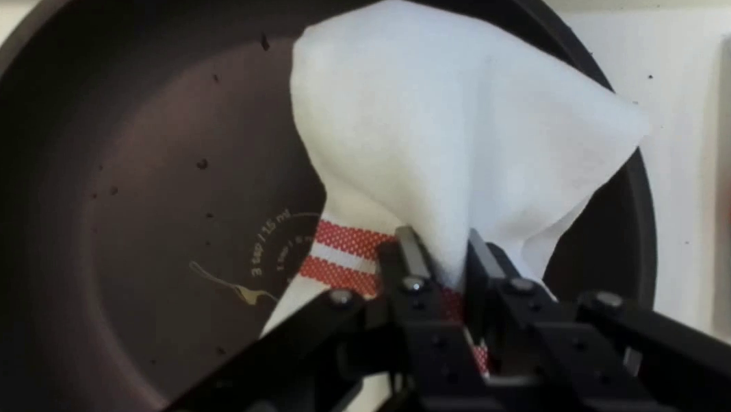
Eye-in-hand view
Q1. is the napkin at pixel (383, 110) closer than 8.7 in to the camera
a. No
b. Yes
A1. b.

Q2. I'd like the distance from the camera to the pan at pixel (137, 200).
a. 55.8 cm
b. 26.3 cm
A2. b.

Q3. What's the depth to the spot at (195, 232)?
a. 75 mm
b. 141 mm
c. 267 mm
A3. c.

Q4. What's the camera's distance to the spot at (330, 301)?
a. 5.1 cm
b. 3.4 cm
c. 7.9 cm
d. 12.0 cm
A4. d.

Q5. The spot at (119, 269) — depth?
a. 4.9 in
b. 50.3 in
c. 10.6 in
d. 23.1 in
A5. c.

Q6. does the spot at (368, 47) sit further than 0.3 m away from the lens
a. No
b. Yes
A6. a.

